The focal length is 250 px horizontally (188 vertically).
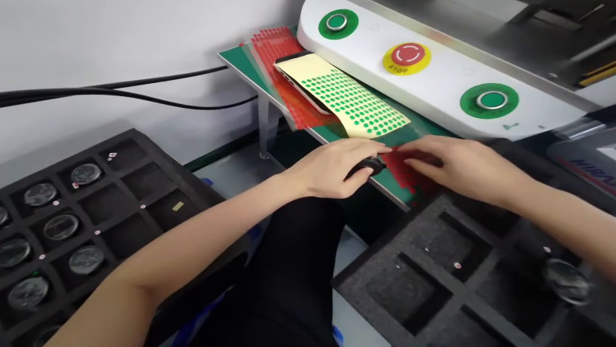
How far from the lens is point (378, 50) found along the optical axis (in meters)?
0.336

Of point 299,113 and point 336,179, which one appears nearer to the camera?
point 336,179

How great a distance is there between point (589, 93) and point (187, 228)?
0.476 metres

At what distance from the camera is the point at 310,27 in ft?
1.141

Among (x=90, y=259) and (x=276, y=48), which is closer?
(x=90, y=259)

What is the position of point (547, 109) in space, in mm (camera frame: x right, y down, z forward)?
(281, -103, 323)

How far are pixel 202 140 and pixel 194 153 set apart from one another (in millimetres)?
55

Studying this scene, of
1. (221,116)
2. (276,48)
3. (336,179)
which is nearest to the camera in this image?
(336,179)

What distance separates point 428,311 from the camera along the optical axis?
286 mm

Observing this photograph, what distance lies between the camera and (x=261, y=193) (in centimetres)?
30.3

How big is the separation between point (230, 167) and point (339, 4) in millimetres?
780

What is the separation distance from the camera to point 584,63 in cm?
32.0

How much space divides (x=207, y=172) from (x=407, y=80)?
0.809 m

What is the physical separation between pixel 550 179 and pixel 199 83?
1.939 ft

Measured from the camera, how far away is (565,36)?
34.2 centimetres

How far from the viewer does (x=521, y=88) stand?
0.317 meters

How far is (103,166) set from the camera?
14.11 inches

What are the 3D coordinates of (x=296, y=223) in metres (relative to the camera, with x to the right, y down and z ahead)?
(-0.026, 0.124, 0.508)

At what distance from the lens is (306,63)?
1.159 ft

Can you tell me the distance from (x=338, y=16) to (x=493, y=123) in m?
0.284

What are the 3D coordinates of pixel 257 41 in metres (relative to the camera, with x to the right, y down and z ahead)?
(-0.087, -0.304, 0.380)

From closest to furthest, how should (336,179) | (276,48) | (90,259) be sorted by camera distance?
(336,179)
(90,259)
(276,48)

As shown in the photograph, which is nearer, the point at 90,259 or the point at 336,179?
the point at 336,179
